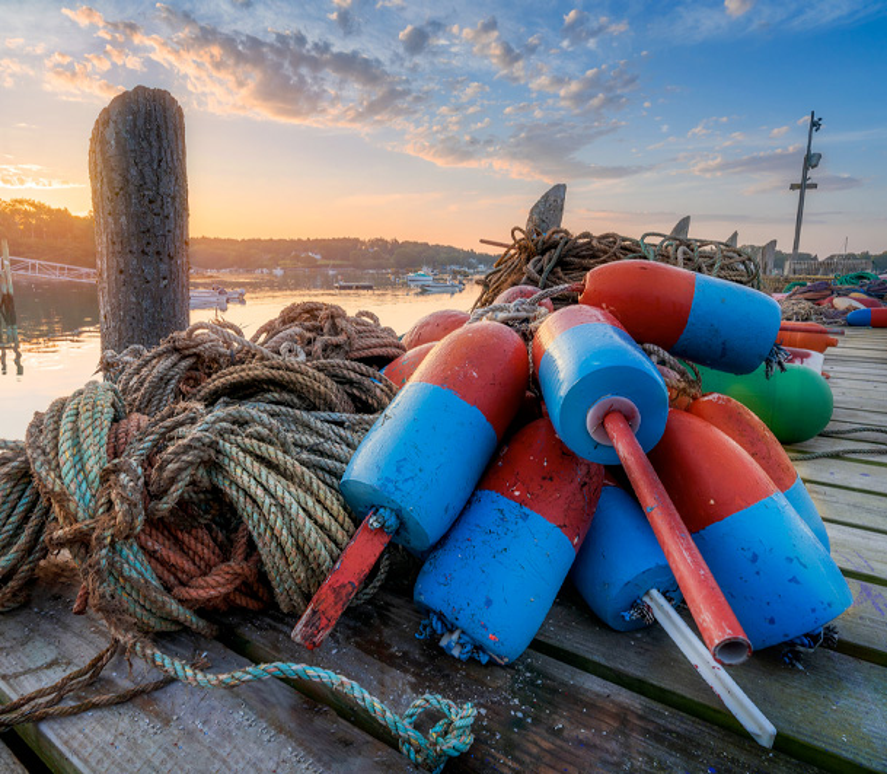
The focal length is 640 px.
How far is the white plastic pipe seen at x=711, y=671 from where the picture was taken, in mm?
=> 749 mm.
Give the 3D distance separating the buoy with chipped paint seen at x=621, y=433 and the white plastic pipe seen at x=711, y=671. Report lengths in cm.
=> 29.2 cm.
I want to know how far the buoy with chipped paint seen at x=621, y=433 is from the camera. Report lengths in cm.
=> 80.4 cm.
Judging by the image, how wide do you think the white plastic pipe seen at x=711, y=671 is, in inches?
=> 1.0 in.
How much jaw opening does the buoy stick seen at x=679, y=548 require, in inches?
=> 1.3 in.
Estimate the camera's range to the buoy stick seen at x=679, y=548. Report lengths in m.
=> 0.714 m.
